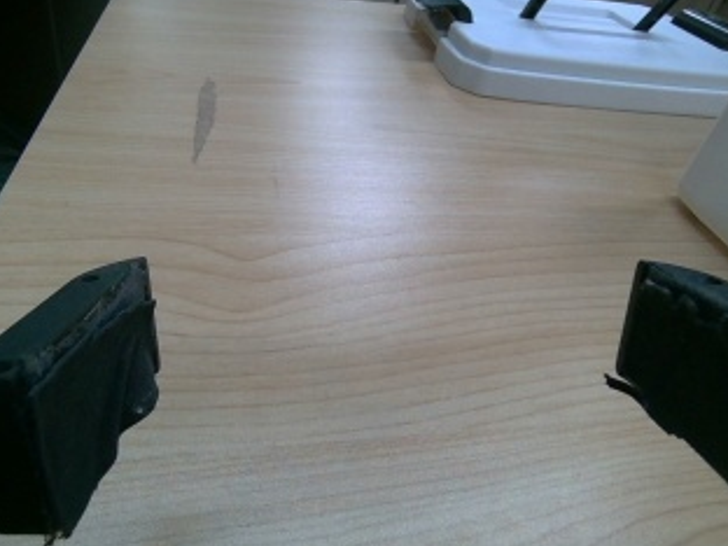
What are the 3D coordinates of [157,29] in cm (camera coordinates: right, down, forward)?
(-15.0, -17.7, 35.8)

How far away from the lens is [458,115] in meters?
0.335

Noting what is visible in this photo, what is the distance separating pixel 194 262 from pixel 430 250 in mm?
101

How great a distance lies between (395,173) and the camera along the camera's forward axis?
26.9cm

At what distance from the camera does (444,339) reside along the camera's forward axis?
18.8 centimetres

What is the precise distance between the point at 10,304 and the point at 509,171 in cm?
24.8

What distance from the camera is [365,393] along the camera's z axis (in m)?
0.164

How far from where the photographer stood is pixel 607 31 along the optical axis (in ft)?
1.360

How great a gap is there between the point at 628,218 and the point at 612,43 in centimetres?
18.9

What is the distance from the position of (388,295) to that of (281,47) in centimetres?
25.5

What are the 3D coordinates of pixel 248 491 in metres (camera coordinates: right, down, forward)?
(-0.031, 0.058, 0.133)

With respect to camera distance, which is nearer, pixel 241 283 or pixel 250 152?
pixel 241 283

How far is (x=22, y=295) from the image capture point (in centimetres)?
16.6

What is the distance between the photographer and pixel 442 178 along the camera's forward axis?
0.896 feet

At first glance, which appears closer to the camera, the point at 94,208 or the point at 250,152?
the point at 94,208

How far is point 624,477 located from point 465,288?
0.283ft

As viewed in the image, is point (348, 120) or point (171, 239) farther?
point (348, 120)

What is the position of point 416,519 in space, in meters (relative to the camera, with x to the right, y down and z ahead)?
(0.014, 0.066, 0.137)

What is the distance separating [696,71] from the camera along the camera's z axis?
0.383 meters

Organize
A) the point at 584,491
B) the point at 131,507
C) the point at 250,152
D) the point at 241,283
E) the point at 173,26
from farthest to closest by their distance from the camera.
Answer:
the point at 173,26
the point at 250,152
the point at 241,283
the point at 584,491
the point at 131,507

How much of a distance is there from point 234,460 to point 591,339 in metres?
0.143

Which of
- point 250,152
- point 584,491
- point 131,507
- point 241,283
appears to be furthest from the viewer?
point 250,152

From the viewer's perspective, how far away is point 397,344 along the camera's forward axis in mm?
183
